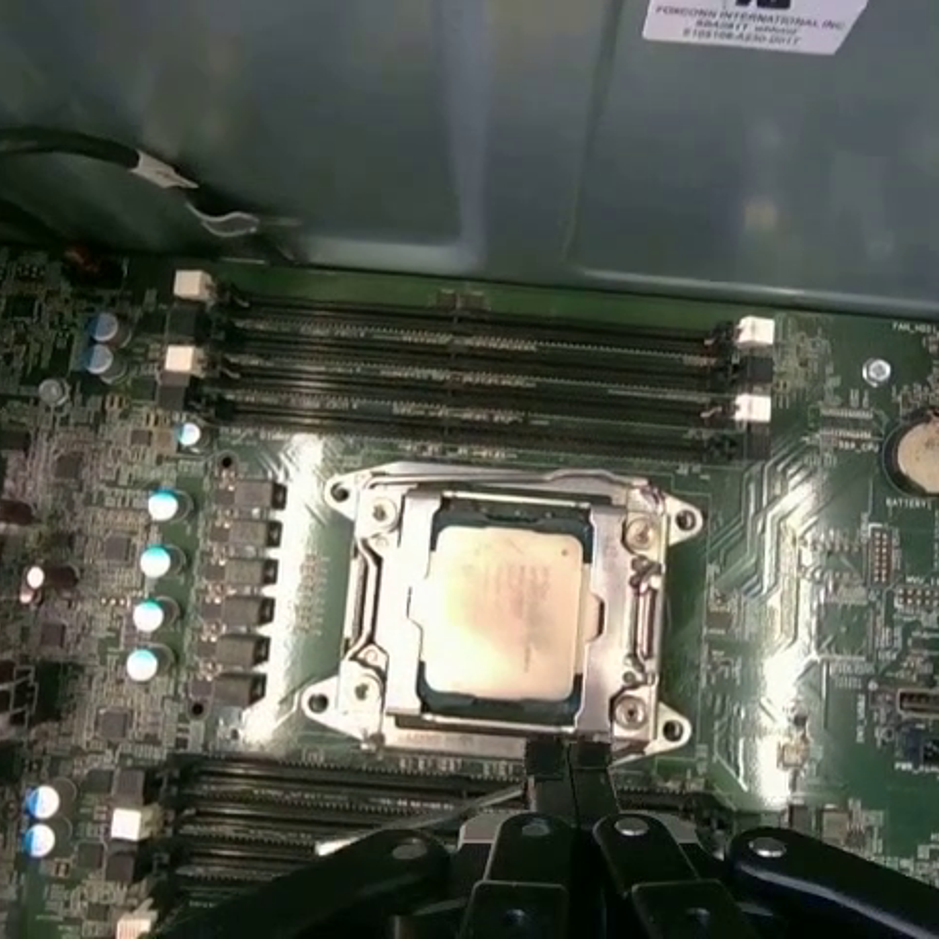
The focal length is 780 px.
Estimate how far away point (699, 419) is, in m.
0.211
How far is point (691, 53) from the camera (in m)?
0.121
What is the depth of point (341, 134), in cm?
15.8
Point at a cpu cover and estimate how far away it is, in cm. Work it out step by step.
Pixel: (638, 597)
Endpoints: (485, 735), (499, 469)
Apparent span = sqrt((499 - 485)^2 + (735 - 469)^2) = 266 px
Physical span ≈ 6.9 cm
Distance = focal length * physical span / apparent span = 780 * 6.9 / 266 = 20.2 cm
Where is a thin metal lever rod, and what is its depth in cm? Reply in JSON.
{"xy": [435, 808], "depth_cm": 19.9}
